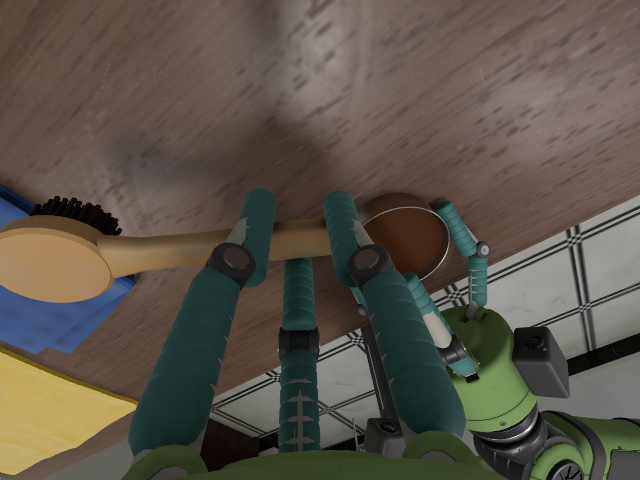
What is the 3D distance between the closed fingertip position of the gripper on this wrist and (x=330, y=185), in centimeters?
10.1

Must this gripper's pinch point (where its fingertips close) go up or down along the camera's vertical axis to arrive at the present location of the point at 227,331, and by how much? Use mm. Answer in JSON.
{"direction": "down", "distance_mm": 26}

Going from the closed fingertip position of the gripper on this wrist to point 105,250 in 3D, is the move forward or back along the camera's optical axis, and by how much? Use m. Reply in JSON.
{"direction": "back", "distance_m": 0.021}

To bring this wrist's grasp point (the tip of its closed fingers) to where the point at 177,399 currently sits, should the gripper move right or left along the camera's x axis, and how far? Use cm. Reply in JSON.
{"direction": "left", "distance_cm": 1.8}

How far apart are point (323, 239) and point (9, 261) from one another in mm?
115

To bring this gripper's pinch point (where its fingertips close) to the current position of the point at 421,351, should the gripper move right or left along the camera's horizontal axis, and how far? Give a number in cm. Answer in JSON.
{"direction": "right", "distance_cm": 3.2}

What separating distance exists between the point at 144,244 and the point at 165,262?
11mm

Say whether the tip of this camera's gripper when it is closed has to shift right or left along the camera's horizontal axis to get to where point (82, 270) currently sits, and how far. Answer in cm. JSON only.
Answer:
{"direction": "left", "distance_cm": 8.2}

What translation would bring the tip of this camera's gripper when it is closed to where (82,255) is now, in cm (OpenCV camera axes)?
(-7.9, 0.8, -2.3)

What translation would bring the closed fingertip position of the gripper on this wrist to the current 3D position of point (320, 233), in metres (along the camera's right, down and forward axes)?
(0.009, 0.000, 0.000)

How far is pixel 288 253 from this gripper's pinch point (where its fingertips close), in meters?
0.01

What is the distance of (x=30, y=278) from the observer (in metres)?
0.11

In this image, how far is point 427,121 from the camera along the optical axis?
199mm

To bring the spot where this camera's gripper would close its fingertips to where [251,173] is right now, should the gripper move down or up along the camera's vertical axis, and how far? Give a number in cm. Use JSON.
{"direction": "up", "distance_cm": 4.6}

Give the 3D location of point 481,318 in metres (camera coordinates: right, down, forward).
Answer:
(0.130, 0.063, 0.230)

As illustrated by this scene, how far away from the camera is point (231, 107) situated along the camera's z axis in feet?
0.60

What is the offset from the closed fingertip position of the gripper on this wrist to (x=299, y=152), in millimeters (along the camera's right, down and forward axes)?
(-5, -60, 74)

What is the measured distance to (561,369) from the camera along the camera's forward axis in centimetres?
19.0

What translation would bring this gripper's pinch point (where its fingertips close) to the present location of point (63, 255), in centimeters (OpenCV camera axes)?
(-8.4, 0.8, -2.5)
